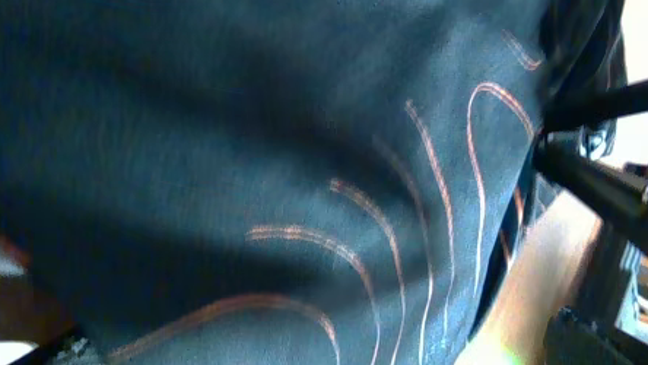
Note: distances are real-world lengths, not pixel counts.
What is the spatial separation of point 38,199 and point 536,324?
284 mm

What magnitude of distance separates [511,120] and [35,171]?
15.0 centimetres

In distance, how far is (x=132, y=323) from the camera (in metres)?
0.093

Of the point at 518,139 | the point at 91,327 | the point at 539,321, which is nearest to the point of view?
the point at 91,327

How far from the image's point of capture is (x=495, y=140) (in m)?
0.166

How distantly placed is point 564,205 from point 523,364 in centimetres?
9.9

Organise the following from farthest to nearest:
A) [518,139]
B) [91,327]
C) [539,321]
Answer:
[539,321], [518,139], [91,327]

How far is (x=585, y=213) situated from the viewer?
0.324 metres

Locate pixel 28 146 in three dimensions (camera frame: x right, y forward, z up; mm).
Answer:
(-48, 78, 6)

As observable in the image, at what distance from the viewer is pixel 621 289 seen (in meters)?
0.320

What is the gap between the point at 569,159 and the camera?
176mm

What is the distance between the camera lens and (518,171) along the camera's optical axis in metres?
0.183

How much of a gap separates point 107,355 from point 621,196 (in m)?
0.160

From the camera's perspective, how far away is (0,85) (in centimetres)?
7.4

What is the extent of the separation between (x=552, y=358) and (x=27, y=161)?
102mm

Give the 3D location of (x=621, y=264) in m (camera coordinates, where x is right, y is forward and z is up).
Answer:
(0.212, 0.331, -0.059)

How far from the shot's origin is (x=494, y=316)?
0.237 metres

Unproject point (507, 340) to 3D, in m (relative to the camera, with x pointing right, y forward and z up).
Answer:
(0.099, 0.255, -0.085)

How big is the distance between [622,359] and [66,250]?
9.3 cm

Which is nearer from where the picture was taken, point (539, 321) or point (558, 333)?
point (558, 333)

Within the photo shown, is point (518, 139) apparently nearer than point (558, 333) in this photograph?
No

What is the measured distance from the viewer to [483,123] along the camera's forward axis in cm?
15.8
